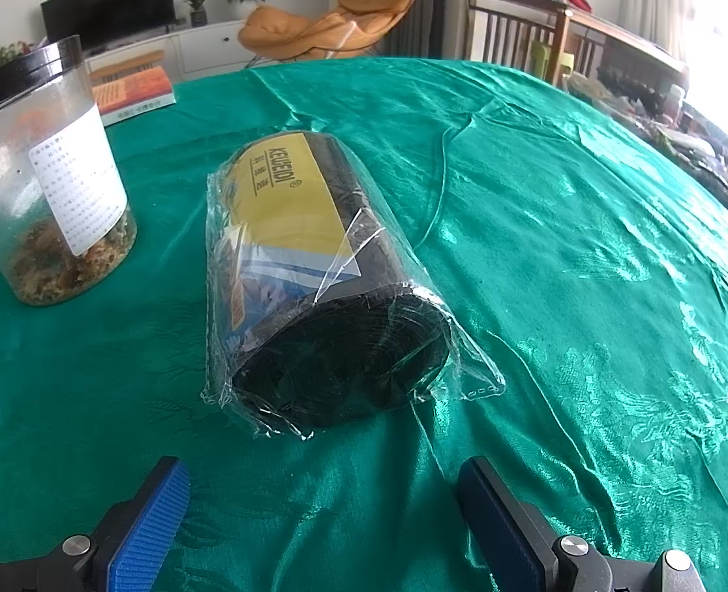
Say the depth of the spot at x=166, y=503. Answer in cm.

about 8.4 cm

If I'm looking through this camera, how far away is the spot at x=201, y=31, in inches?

about 81.8 in

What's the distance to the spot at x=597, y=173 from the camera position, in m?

about 0.302 m

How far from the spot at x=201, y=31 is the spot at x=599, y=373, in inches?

about 112.8 in

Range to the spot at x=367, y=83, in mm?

about 413 mm

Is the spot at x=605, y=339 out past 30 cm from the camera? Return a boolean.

false

